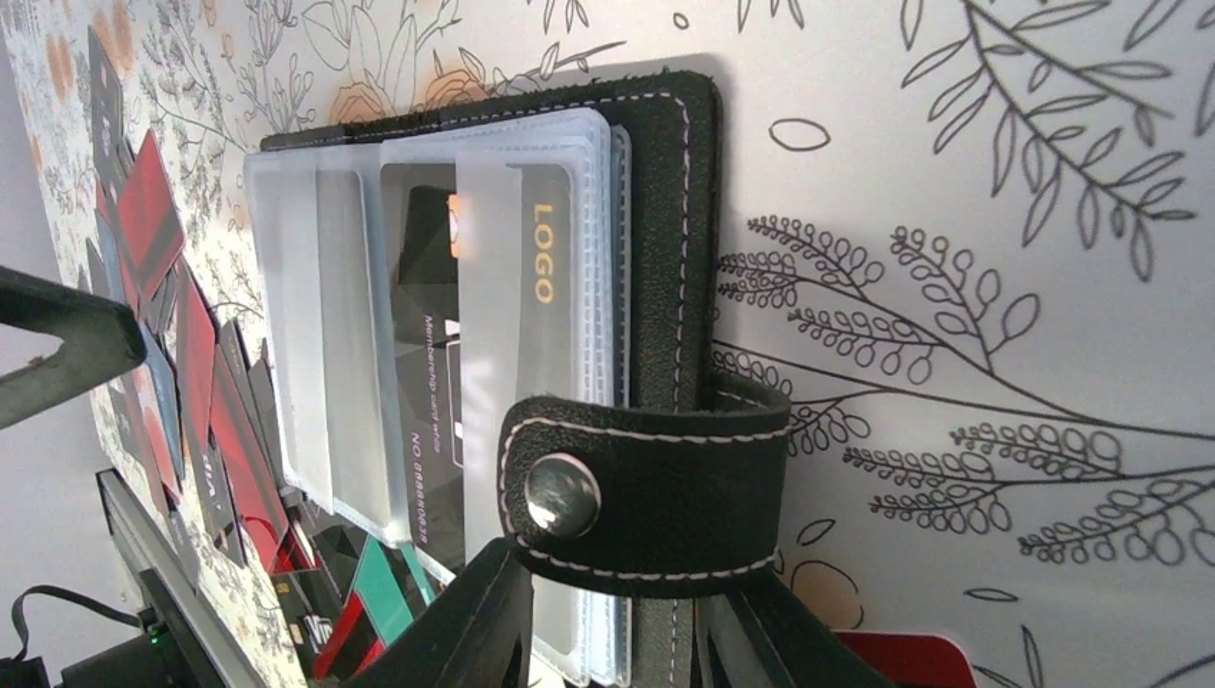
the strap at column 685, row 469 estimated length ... 3.3 cm
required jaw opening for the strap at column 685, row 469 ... 2.2 cm
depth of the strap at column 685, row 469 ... 6.7 cm
